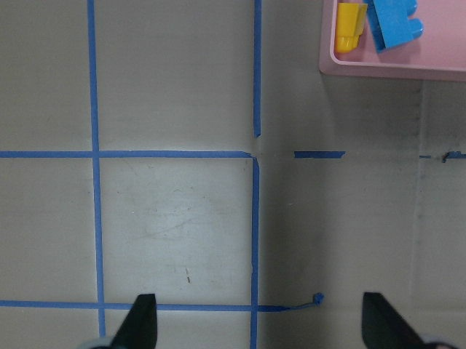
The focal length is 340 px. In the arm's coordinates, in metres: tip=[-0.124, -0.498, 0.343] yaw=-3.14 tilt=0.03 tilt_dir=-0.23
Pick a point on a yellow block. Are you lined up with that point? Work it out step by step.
Yellow block: pixel (350, 14)
Where the gripper would land: (250, 190)
Offset right in the picture ≈ 0.122 m
Offset up in the picture ≈ 0.229 m
Picture right, in the arm's axes = (cos(yaw), sin(yaw)) = (cos(-3.14), sin(-3.14)) = (-1.000, -0.002)
Picture up, in the arm's axes = (-sin(yaw), cos(yaw)) = (0.002, -1.000)
Move = offset right × picture right + offset up × picture up = 0.122 × (-1.000, -0.002) + 0.229 × (0.002, -1.000) = (-0.122, -0.229) m
Goal = tip + move = (-0.124, -0.498) + (-0.122, -0.229) = (-0.246, -0.727) m
Distance to move = √((-0.122)² + (-0.229)²) = 0.259 m
Lined up (within 0.02 m)? 0.259 ≥ 0.02, so no
